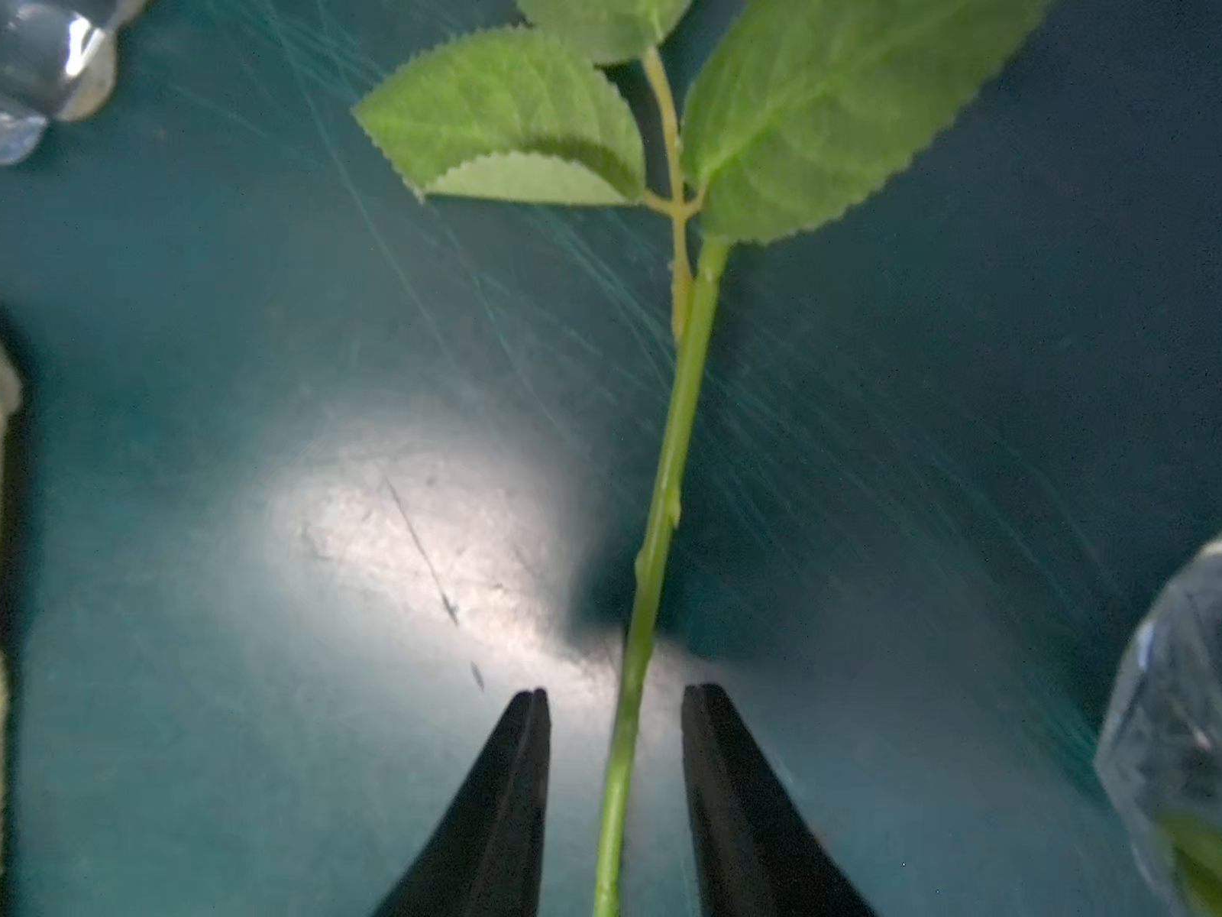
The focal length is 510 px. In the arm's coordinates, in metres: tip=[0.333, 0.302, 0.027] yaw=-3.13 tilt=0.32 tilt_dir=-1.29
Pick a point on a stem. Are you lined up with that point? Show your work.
Stem: at (655, 539)
Going straight down, the gripper lands at: (614, 682)
Gap right in the image ≈ 0.008 m
Gap up in the image ≈ 0.031 m
Image right, in the arm's axes = (cos(yaw), sin(yaw)) = (cos(-3.13), sin(-3.13)) = (-1.000, -0.012)
Image up, in the arm's axes = (-sin(yaw), cos(yaw)) = (0.012, -1.000)
Move = gap right × image right + gap up × image up = 0.008 × (-1.000, -0.012) + 0.031 × (0.012, -1.000) = (-0.008, -0.031) m
Target = tip + move = (0.333, 0.302) + (-0.008, -0.031) = (0.325, 0.271) m
Length of the move = √((-0.008)² + (-0.031)²) = 0.032 m
Lined up (within 0.02 m)? 0.032 ≥ 0.02, so no
